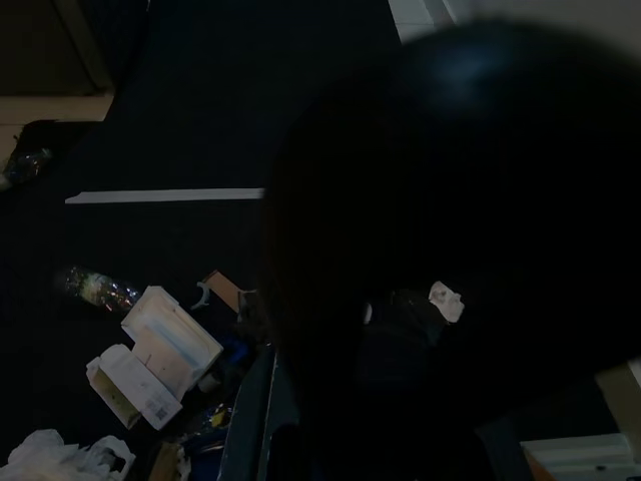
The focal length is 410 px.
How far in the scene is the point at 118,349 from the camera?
2.343 feet

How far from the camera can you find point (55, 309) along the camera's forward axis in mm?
782

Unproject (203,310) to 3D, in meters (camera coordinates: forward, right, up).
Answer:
(0.785, -0.228, -0.142)

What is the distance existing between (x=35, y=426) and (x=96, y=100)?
830 mm

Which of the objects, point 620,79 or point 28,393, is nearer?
point 620,79

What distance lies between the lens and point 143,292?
791mm

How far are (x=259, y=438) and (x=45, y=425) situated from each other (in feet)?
2.666

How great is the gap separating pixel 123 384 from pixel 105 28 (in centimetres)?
90.1

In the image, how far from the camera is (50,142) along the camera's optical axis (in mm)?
1021

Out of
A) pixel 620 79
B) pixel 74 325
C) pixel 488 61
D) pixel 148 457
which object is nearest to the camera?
pixel 488 61

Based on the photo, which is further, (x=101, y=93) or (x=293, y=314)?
(x=101, y=93)

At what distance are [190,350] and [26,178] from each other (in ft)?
2.046

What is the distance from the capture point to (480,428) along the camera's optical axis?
2.54 inches

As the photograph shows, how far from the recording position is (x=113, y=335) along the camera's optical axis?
2.481ft

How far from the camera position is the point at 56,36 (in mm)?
991

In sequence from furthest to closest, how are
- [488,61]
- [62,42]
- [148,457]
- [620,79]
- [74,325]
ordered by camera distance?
1. [62,42]
2. [74,325]
3. [148,457]
4. [620,79]
5. [488,61]

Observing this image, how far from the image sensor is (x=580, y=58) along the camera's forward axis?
0.089 meters

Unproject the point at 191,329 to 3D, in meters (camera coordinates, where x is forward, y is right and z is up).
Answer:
(0.715, -0.229, -0.163)

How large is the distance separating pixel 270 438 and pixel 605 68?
0.332 ft

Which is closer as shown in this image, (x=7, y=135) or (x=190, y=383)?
(x=190, y=383)

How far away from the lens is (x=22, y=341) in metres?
0.748

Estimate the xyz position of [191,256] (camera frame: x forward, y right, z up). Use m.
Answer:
(0.851, -0.272, -0.040)

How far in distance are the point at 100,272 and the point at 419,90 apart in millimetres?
900
